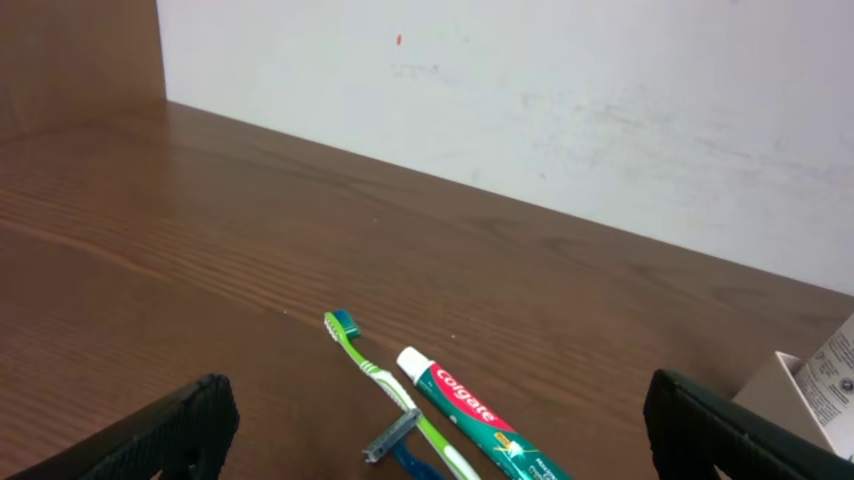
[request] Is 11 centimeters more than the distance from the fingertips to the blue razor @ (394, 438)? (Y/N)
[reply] N
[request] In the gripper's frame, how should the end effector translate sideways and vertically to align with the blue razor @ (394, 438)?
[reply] left: 2.1 centimeters and down: 14.3 centimeters
